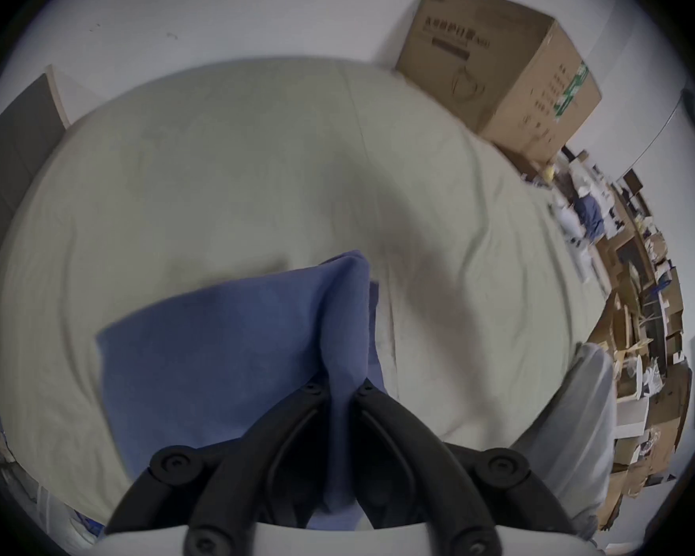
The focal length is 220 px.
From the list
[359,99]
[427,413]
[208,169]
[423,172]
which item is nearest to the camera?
[427,413]

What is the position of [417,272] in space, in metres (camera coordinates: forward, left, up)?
(0.231, -0.074, 0.006)

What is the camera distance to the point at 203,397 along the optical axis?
0.13m

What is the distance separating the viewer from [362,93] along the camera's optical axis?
1.401 feet

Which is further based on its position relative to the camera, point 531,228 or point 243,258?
point 531,228

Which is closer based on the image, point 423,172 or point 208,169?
point 208,169

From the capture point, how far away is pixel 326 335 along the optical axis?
11.8cm

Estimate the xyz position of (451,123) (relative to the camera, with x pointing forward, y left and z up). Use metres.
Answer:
(0.479, -0.289, 0.423)

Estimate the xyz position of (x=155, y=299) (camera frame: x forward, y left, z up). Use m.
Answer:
(0.155, 0.175, -0.019)

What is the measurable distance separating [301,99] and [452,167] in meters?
0.32

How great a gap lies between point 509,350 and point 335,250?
9.58 inches

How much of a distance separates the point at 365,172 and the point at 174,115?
1.306 ft

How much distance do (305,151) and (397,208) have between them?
0.15 m

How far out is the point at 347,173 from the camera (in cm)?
27.2

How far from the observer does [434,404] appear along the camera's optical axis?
0.18m

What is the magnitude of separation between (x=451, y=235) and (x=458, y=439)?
239 millimetres

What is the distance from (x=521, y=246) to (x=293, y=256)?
36.9cm

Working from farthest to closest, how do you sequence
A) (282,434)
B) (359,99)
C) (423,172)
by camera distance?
(359,99) → (423,172) → (282,434)

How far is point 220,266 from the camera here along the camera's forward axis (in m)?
0.18

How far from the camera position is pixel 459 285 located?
0.783 ft

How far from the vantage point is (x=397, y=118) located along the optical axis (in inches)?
15.48

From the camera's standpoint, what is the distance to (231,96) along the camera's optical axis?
321 millimetres
